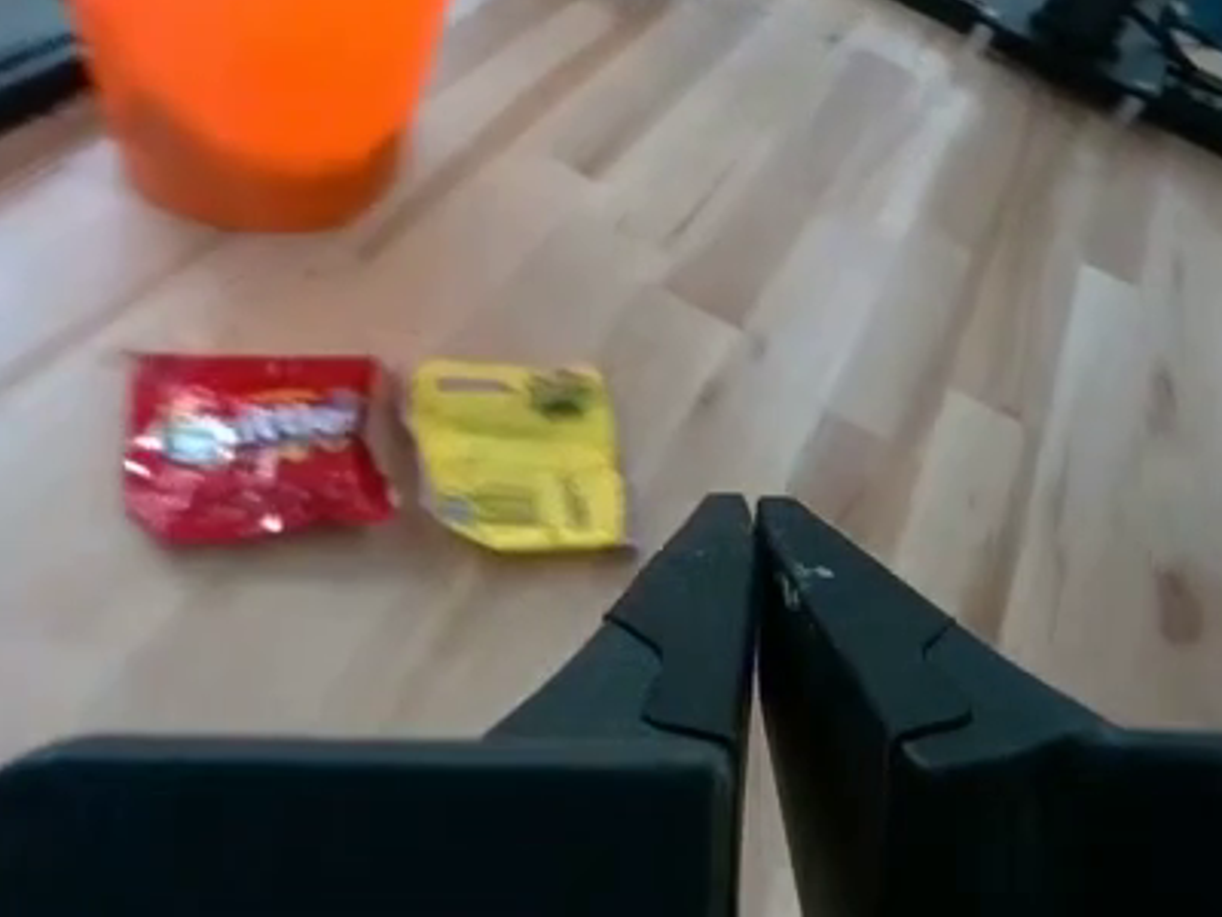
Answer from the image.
<question>The red candy packet located at 252,469 is where the yellow packet located at 511,423 has to end up. Which way does it move, left or right?</question>
<answer>left</answer>
<question>is the yellow packet located at 511,423 too wide for a gripper opening of 3 cm? Return a boolean.</question>
<answer>True</answer>
<question>Looking at the gripper camera image, is the red candy packet located at 252,469 wider than 11 cm? Return a boolean.</question>
<answer>False</answer>
